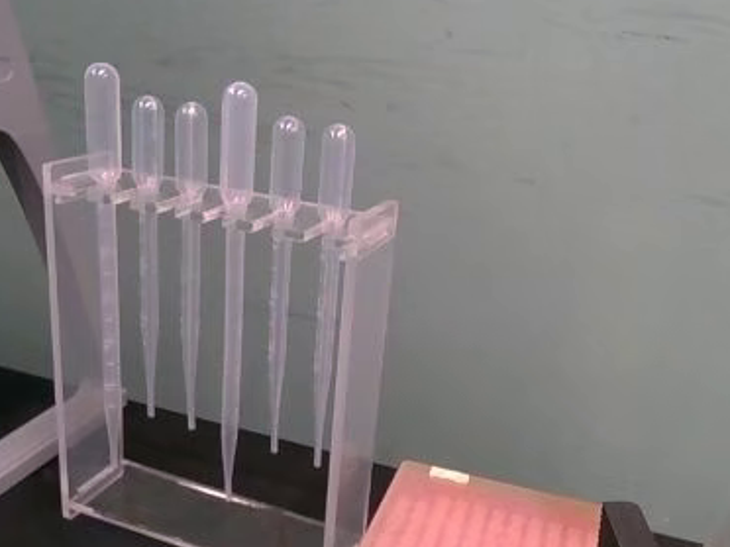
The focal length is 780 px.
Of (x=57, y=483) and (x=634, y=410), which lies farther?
(x=634, y=410)

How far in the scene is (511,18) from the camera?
64.6cm

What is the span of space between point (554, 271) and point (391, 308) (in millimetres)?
168

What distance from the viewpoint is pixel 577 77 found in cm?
64.3

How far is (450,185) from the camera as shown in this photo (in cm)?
71.4

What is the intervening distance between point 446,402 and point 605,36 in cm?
38.0

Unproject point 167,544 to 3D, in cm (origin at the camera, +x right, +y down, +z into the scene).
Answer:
(-10.2, 14.1, 40.1)

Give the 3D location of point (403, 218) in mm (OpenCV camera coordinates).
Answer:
(37, -52, 740)

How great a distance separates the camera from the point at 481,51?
0.66 m

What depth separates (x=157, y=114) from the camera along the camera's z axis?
13.49 inches

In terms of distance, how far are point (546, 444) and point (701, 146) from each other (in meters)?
0.32

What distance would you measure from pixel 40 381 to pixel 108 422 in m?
0.16

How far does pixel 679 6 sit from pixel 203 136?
43.1 centimetres

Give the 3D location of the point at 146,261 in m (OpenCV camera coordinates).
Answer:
(-0.103, -0.005, 0.366)

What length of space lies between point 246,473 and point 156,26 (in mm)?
488

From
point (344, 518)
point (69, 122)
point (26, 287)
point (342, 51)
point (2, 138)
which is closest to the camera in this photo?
point (344, 518)

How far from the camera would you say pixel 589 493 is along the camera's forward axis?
29.90 inches

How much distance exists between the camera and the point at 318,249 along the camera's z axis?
2.531 ft

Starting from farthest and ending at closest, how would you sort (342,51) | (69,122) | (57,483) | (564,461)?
1. (69,122)
2. (564,461)
3. (342,51)
4. (57,483)

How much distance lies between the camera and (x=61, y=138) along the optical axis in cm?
83.6

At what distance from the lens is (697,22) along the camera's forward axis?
0.60m

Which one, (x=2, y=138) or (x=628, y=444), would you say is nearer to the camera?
(x=2, y=138)
